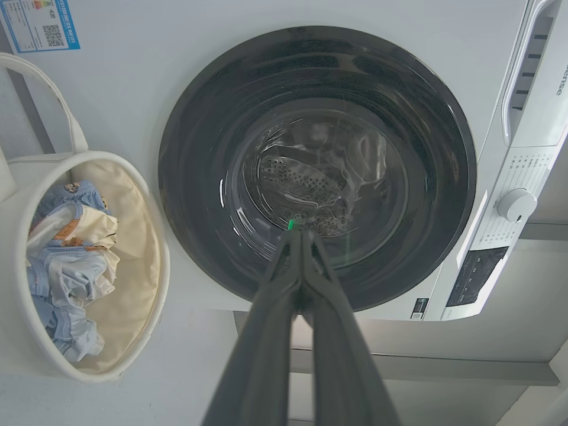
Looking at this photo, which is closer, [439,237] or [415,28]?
[415,28]

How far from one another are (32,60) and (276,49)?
0.372 metres

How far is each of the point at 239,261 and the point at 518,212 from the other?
48.2 centimetres

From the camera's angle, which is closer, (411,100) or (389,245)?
(411,100)

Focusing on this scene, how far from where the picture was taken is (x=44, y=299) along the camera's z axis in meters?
0.373

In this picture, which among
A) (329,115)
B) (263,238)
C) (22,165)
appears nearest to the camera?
(22,165)

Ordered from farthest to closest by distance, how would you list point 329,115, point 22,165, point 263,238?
1. point 263,238
2. point 329,115
3. point 22,165

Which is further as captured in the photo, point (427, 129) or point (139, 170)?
point (139, 170)

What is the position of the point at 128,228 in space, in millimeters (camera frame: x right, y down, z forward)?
(-273, 27, 536)

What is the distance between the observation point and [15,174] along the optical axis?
0.305 meters

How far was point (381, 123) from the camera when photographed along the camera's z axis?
411mm

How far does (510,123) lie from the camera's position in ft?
1.253

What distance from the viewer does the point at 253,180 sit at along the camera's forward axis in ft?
1.707

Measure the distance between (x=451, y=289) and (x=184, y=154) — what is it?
544 mm

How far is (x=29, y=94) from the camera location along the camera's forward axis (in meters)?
0.479

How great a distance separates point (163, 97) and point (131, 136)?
3.65 inches

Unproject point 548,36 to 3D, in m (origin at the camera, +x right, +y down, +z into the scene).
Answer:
(0.324, -0.217, 0.318)

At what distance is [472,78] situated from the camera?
1.161 feet

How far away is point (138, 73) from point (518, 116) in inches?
21.09

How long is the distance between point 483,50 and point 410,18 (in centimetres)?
10.1

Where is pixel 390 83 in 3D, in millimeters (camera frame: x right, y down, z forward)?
(135, -165, 360)

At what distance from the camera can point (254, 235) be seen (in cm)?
57.0

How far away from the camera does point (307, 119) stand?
0.443 meters
